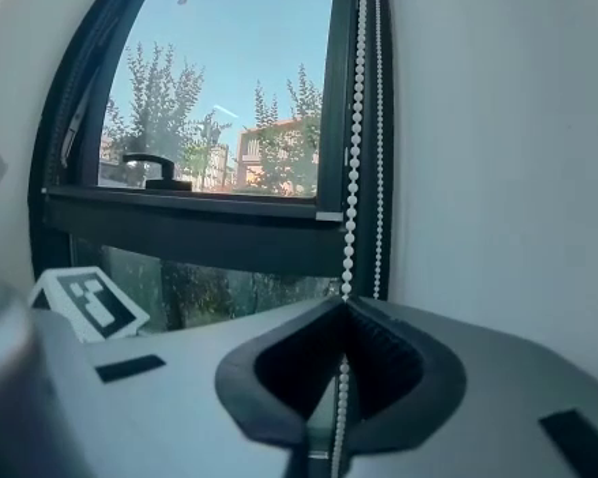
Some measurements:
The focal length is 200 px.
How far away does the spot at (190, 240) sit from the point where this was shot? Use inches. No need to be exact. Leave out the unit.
11

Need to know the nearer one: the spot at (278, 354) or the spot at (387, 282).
spot at (278, 354)

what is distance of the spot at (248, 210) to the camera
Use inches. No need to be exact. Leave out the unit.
10

